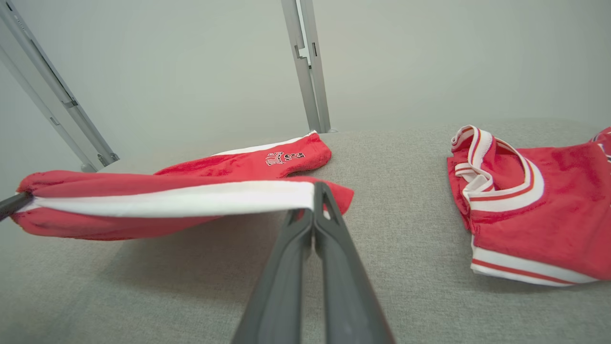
Out of the spot at pixel (x=545, y=106) and the garment seen at (x=267, y=160), closest to the camera is the garment seen at (x=267, y=160).
Between the spot at pixel (x=276, y=34) and the spot at pixel (x=441, y=129), the one that comes first in depth is the spot at pixel (x=441, y=129).
The spot at pixel (x=570, y=221) and the spot at pixel (x=103, y=124) differ in depth, and the closer of them is the spot at pixel (x=570, y=221).
The z-distance from the camera to the spot at pixel (x=115, y=153) is 1.096 meters.
Seen from the camera, the spot at pixel (x=120, y=106) lies at a depth of 0.925 meters.
The real-world distance between the spot at pixel (x=276, y=34) and the garment seen at (x=267, y=160) is approximately 0.464 meters.
A string stretched from the spot at pixel (x=545, y=106) to the spot at pixel (x=115, y=153) would measure 1.619 meters.
